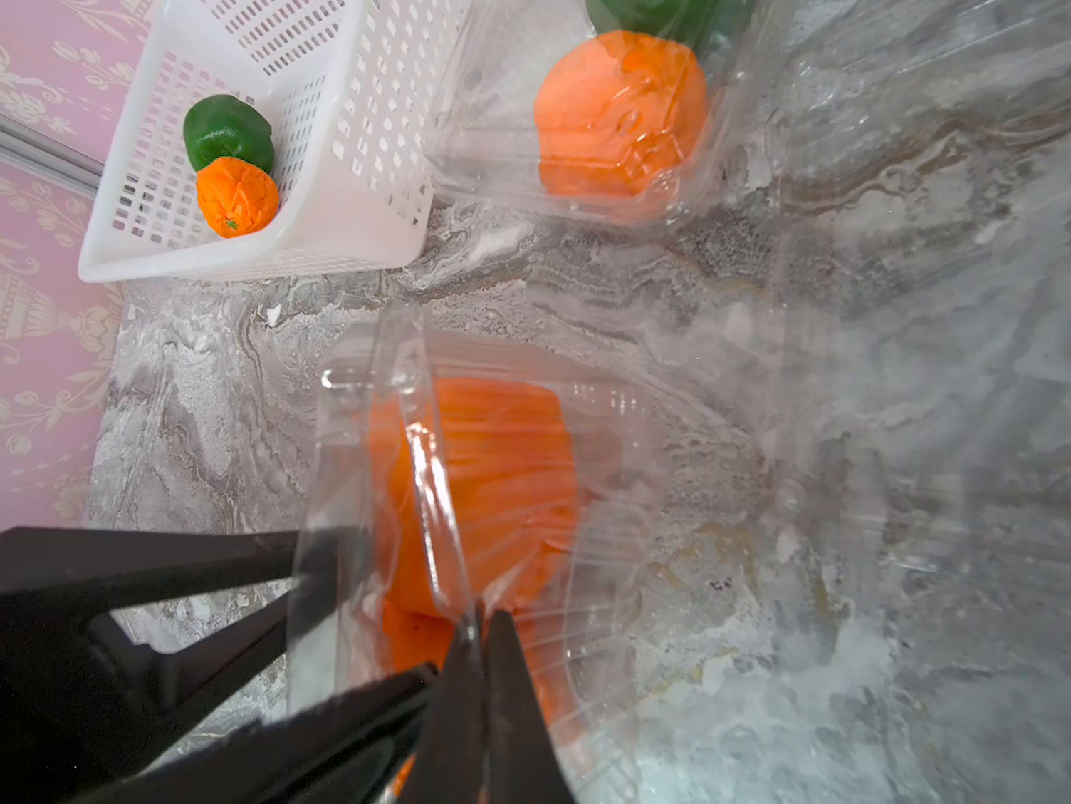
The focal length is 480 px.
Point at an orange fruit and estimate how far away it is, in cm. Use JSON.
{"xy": [236, 190], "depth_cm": 38.5}
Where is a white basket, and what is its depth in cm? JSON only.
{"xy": [321, 33], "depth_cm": 41.3}
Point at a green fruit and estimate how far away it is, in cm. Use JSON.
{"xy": [226, 128], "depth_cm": 40.3}
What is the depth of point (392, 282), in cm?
32.1
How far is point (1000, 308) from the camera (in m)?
0.14
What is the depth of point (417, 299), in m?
0.30
